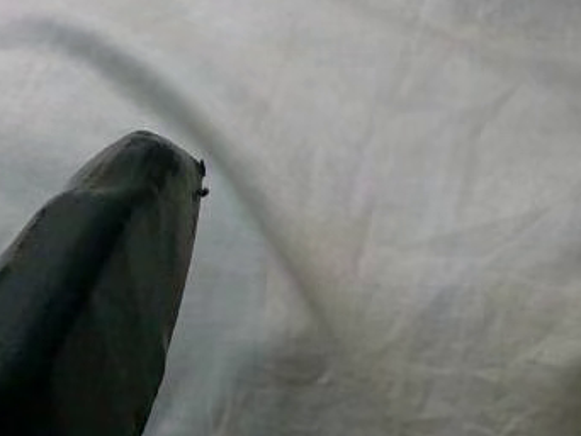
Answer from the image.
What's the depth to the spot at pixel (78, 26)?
Around 8.4 inches.
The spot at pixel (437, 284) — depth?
Around 6.5 inches.
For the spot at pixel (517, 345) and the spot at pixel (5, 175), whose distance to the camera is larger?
The spot at pixel (5, 175).
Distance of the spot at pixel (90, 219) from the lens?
Around 2.9 inches.
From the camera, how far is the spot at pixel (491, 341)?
Around 6.4 inches.
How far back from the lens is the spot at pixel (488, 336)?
Around 6.4 inches.
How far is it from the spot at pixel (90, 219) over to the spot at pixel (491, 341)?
Around 4.6 inches.
